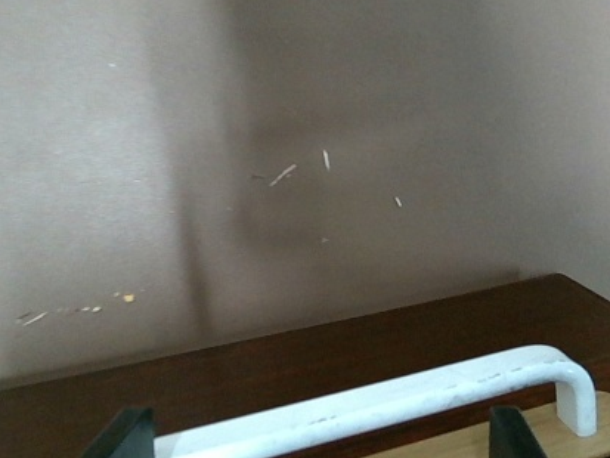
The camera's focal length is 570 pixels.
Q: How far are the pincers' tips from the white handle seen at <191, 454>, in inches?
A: That's about 1.4 inches.
